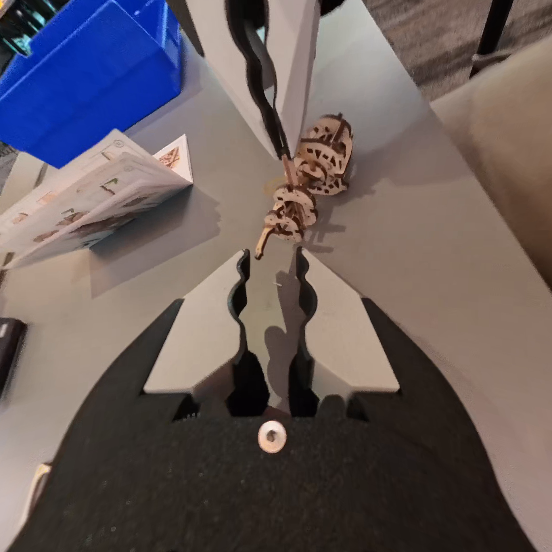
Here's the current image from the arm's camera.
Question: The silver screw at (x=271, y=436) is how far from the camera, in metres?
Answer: 0.053 metres.

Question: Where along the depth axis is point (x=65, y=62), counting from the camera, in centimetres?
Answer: 27.8 centimetres.

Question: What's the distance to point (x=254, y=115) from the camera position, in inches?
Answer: Around 5.1 inches.

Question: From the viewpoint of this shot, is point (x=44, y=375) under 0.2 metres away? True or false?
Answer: false

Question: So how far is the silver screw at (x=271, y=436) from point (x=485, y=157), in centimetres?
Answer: ~27.5 centimetres

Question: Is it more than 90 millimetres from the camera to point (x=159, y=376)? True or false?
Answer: false

